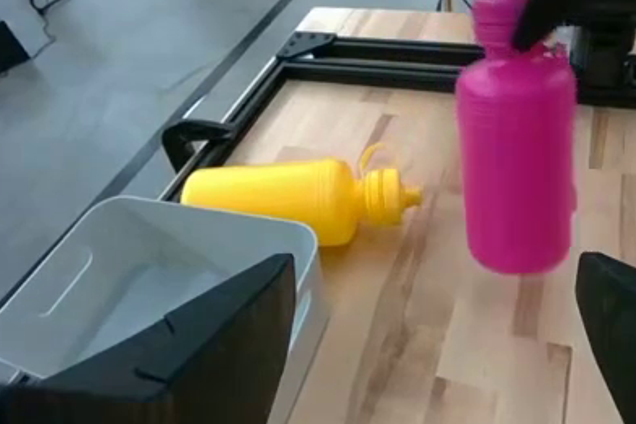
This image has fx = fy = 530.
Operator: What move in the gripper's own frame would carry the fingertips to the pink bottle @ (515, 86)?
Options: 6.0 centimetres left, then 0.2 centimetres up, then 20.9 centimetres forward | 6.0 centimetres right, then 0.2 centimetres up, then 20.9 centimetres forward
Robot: 6.0 centimetres right, then 0.2 centimetres up, then 20.9 centimetres forward
